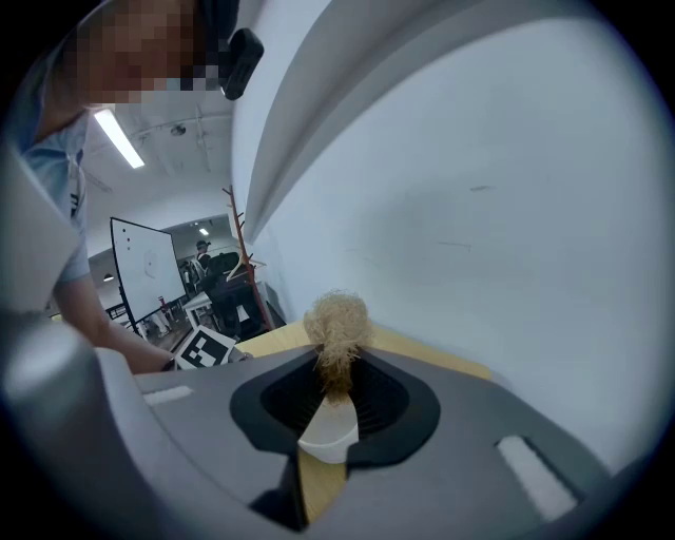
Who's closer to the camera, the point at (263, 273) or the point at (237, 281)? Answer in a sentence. Comparing the point at (263, 273) and the point at (237, 281), the smaller distance from the camera belongs to the point at (237, 281).
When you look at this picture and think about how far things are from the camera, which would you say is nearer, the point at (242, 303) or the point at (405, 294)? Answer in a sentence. Between the point at (242, 303) and the point at (405, 294), the one more in the foreground is the point at (405, 294).
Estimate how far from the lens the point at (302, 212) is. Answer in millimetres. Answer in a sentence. By my estimate, the point at (302, 212) is 698mm from the camera.
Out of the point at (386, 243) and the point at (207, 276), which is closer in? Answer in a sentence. Of the two, the point at (386, 243) and the point at (207, 276), the one nearest the camera is the point at (386, 243).
